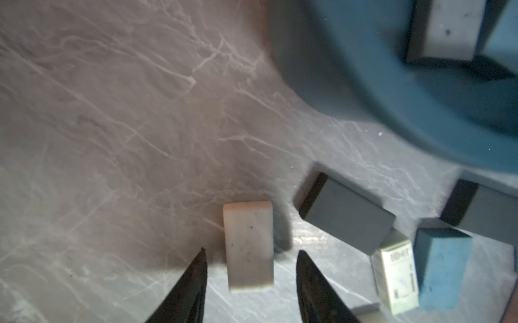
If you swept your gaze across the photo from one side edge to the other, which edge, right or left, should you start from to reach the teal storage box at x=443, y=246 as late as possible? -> left
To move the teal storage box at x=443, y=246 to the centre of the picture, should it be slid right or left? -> left
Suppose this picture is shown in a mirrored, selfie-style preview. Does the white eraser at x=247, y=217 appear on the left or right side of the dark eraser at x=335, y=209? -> right
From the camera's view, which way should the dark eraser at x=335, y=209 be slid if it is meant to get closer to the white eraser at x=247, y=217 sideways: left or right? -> left
